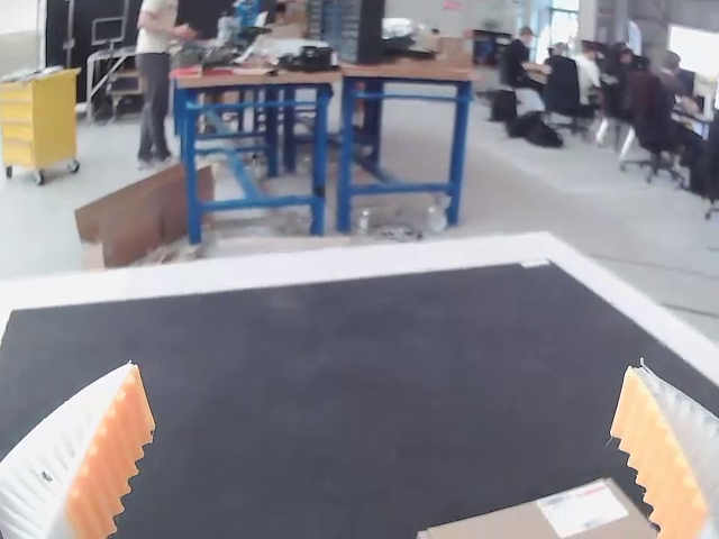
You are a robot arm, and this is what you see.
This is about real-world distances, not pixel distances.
Query: Distance between the point at (x=8, y=298) and the point at (x=352, y=34) please
Result: distance from the point at (x=8, y=298) to the point at (x=352, y=34) is roughly 249 cm
Query: distance camera the point at (x=90, y=264)
Result: The point at (x=90, y=264) has a depth from the camera of 271 cm.
Query: Depth reading at the point at (x=557, y=202)?
Result: In this image, the depth of the point at (x=557, y=202) is roughly 445 cm.
